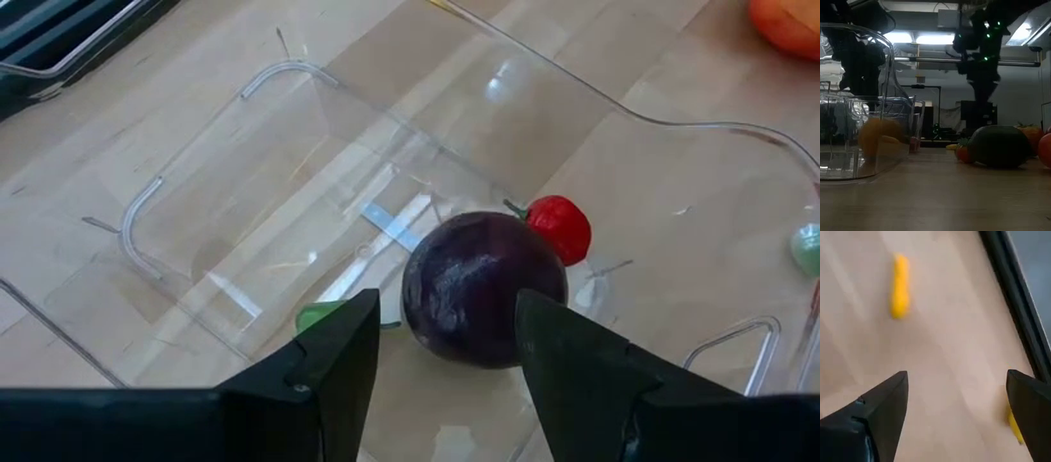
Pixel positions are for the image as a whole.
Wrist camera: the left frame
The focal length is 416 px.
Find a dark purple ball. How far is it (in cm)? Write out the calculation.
Pixel: (484, 292)
Edges: (430, 350), (530, 227)
Size in the image = √((530 - 430)² + (350 - 227)²) = 159 px
Real size ≈ 6.0 cm
Depth = focal length · real size / size in the image = 416 · 6.0 / 159 = 15.7 cm
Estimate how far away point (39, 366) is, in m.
0.190
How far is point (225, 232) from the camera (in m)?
0.212
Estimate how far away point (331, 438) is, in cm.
6.6
